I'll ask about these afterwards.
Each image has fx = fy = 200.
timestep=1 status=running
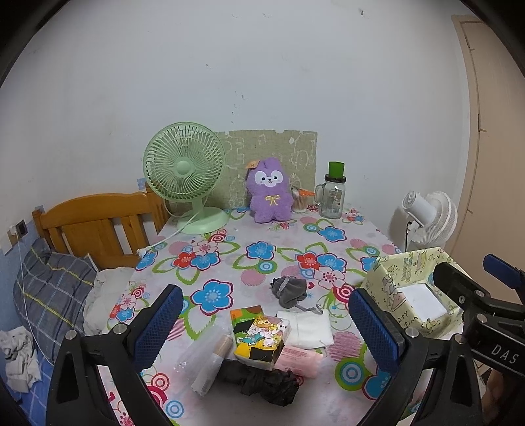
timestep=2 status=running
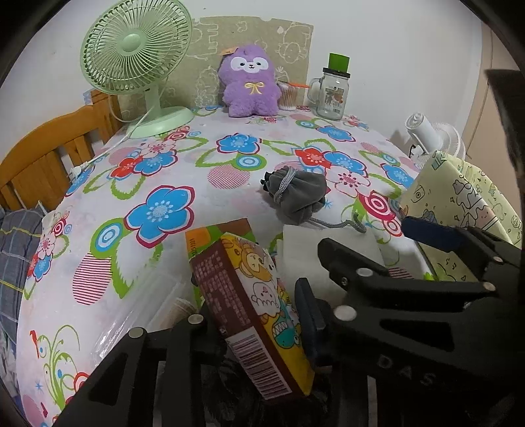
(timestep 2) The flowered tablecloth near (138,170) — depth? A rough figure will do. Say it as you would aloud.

Two hundred fifty-one millimetres.

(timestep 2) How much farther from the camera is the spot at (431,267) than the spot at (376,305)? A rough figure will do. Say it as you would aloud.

One hundred one millimetres.

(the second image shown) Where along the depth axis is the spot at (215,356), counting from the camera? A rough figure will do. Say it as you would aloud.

Sixty-four millimetres.

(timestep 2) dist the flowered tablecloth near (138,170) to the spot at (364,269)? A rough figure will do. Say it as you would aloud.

Three hundred eight millimetres.

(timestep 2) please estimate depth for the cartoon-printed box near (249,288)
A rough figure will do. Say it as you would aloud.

Seventy-six millimetres.

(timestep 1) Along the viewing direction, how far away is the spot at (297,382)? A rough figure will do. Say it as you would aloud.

One hundred ninety-five millimetres.

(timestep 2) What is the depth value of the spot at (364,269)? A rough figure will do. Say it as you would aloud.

Seventy-eight millimetres.

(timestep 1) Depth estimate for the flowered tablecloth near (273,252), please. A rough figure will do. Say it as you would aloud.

Four hundred ninety millimetres.

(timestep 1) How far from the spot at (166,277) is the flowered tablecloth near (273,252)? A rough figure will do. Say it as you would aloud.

Two hundred sixty-one millimetres.

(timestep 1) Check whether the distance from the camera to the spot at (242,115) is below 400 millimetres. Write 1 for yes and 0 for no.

0

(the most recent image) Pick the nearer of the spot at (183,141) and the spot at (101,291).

The spot at (101,291).

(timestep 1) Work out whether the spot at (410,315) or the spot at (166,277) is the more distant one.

The spot at (166,277).

